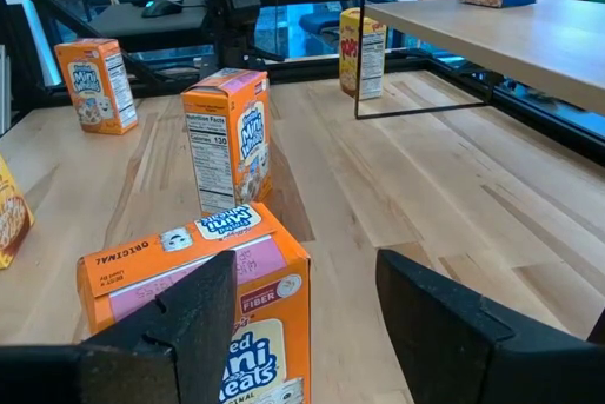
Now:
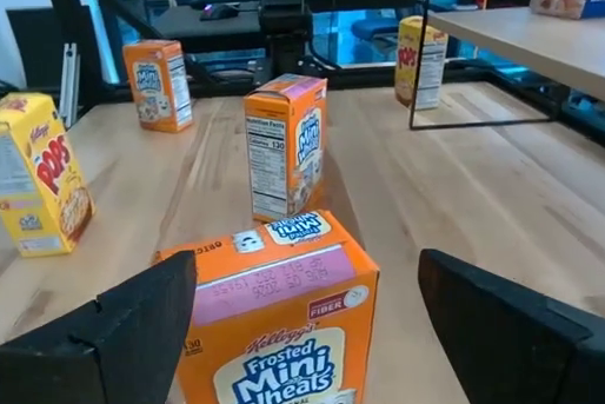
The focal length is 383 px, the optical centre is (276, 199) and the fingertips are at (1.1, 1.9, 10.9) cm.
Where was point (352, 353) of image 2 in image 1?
[293, 343]
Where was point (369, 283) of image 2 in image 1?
[300, 271]
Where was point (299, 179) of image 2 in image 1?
[245, 174]
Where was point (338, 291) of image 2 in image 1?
[269, 282]
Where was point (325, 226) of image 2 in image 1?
[255, 218]
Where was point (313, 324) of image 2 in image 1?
[248, 318]
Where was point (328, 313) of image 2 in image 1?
[262, 306]
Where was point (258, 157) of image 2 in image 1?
[201, 154]
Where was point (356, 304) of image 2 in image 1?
[290, 294]
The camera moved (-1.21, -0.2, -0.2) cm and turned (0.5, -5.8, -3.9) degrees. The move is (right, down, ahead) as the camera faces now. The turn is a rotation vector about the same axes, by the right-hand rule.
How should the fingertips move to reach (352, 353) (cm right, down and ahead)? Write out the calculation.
Match in image 1: (293, 343)
Lens distortion: small
Corrected for the turn = (293, 343) rotated by (-0.5, 5.8, 3.9) degrees = (322, 350)
Disparity in x = 322 − 352 = -30 px
Pixels from centre = 322 − 276 = 46 px
Depth = (focal length × move right − pixels from centre × move ahead) ÷ disparity = (383 × (-1.21) − 46 × (-0.2)) ÷ (-30) = (-463.43 − (-9.2)) ÷ (-30) = -454.23 ÷ (-30) = 15.1 cm
Right of the camera = (x − centre x) × depth ÷ focal length = (352 − 276) × 15.1 ÷ 383 = 3.0 cm
Down from the camera = (y − centre y) × depth ÷ focal length = (353 − 199) × 15.1 ÷ 383 = 6.1 cm
From the fingertips = (right, down, depth) − fingertips = (3.0, 6.1, 15.1) − (1.1, 1.9, 10.9) = (1.9, 4.2, 4.2) cm
If I closed now, would that point be between the fingertips? no
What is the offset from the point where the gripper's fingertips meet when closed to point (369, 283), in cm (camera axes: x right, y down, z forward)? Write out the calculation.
Match in image 1: (300, 271)
Lens distortion: small
Corrected for the turn = (300, 271) rotated by (-0.5, 5.8, 3.9) degrees = (334, 278)
Disparity in x = 334 − 369 = -35 px
Pixels from centre = 334 − 276 = 58 px
Depth = (focal length × move right − pixels from centre × move ahead) ÷ disparity = (383 × (-1.21) − 58 × (-0.2)) ÷ (-35) = (-463.43 − (-11.6)) ÷ (-35) = -451.83 ÷ (-35) = 12.9 cm
Right of the camera = (x − centre x) × depth ÷ focal length = (369 − 276) × 12.9 ÷ 383 = 3.1 cm
Down from the camera = (y − centre y) × depth ÷ focal length = (283 − 199) × 12.9 ÷ 383 = 2.8 cm
From the fingertips = (right, down, depth) − fingertips = (3.1, 2.8, 12.9) − (1.1, 1.9, 10.9) = (2.0, 0.9, 2.0) cm
If I closed now, would that point be between the fingertips? no
